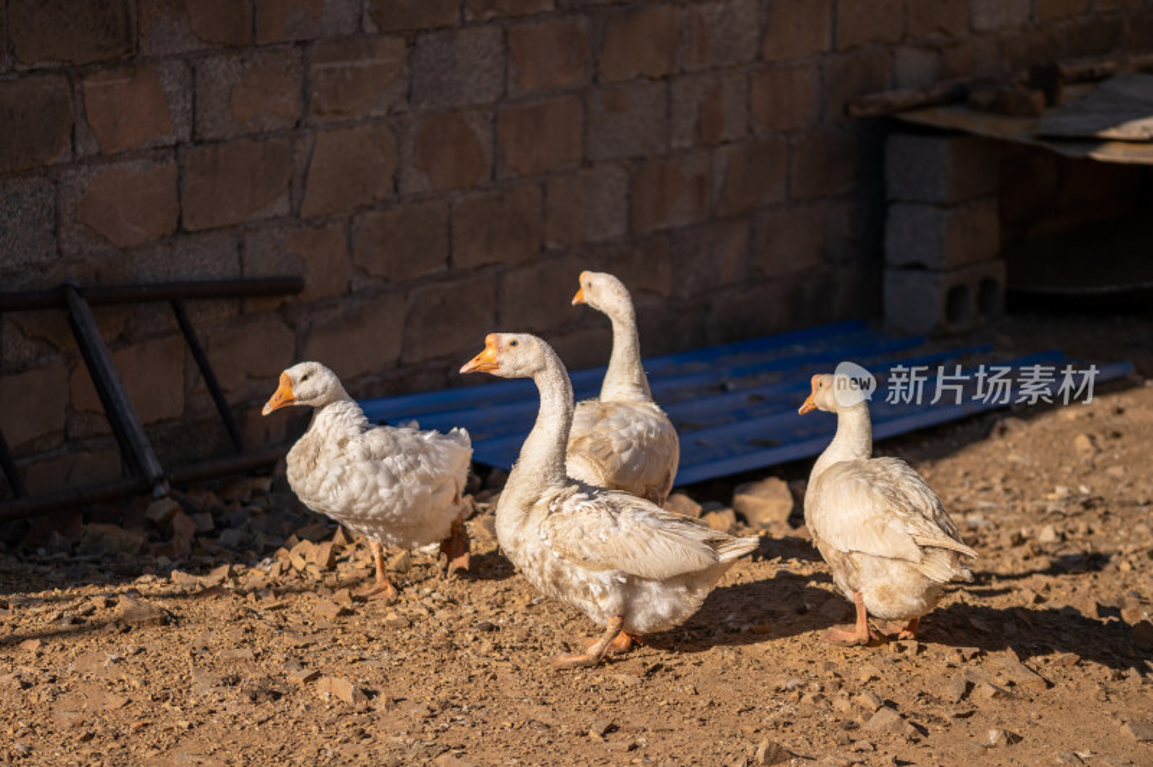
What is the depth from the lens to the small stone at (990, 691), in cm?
480.5
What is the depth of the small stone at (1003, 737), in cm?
448.8
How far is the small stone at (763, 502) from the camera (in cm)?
694.5
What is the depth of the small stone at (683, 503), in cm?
666.8
